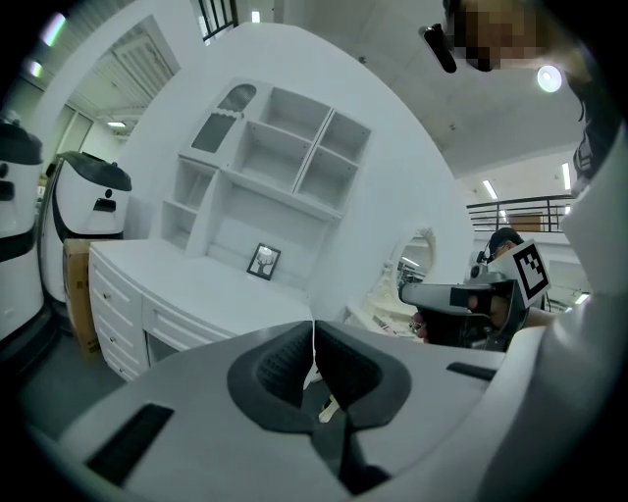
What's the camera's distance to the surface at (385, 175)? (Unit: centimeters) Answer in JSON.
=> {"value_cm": 109.7}
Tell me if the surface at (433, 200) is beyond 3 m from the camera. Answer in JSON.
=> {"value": false}
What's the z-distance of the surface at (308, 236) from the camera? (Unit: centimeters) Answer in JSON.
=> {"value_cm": 103.0}
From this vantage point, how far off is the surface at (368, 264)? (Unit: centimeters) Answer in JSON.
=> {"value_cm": 113.5}
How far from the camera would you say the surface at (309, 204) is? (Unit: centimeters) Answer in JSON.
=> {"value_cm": 77.0}
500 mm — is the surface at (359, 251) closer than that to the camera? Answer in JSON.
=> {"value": false}
